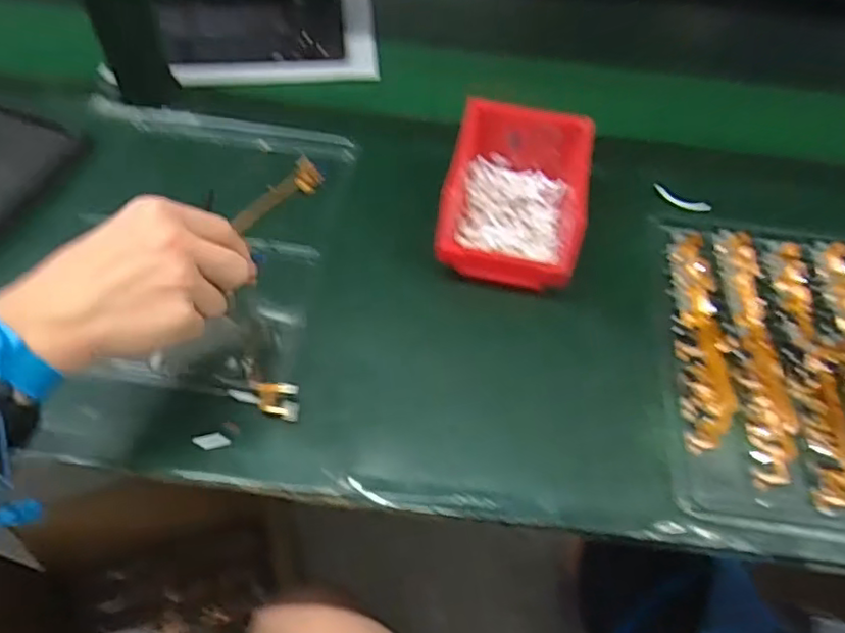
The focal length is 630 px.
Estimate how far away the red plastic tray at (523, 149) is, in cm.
52.3
